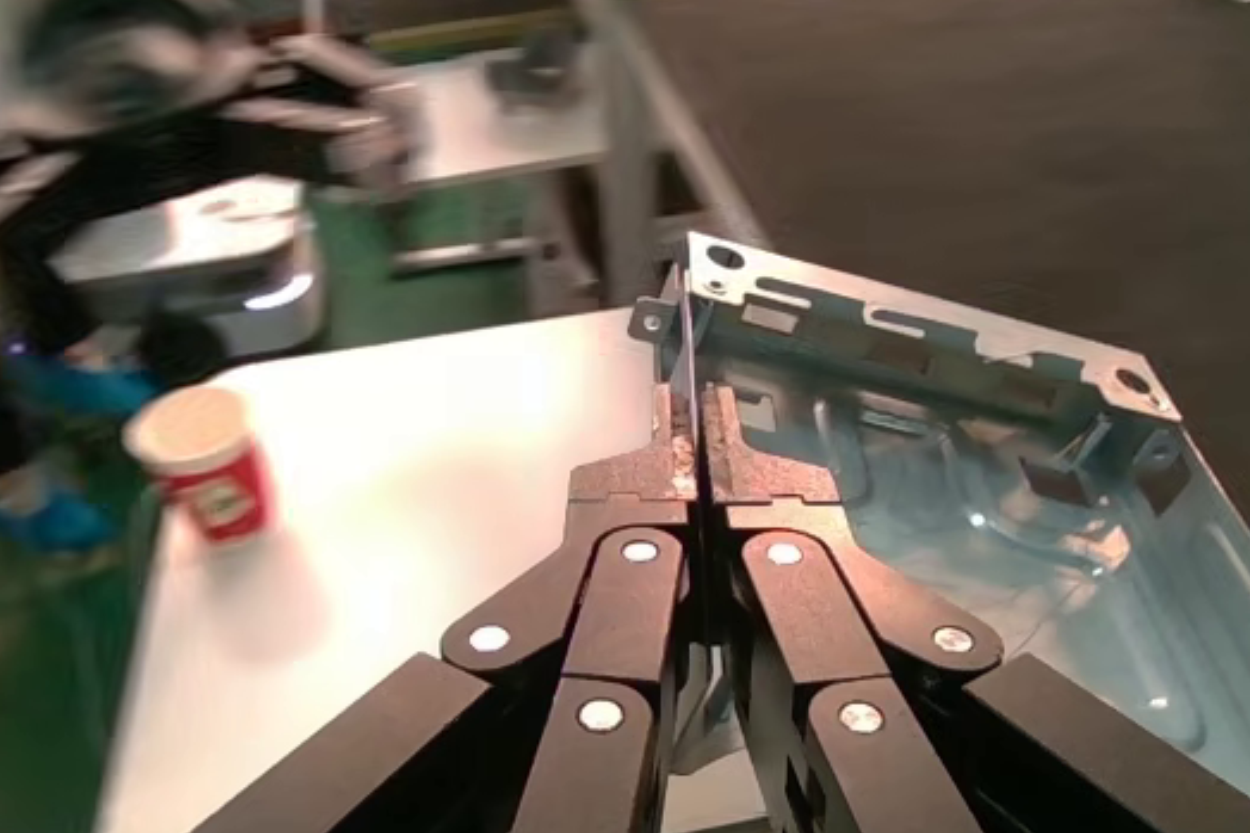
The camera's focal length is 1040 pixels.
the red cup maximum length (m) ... 0.111
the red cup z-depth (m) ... 0.681
